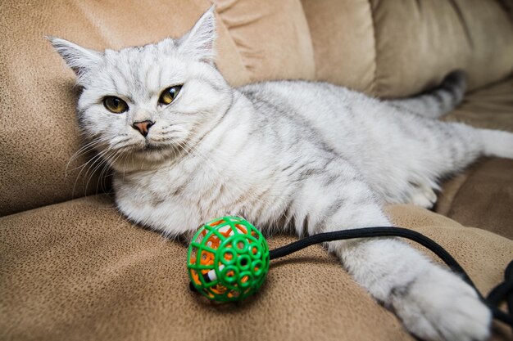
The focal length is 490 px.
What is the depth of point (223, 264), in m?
0.266
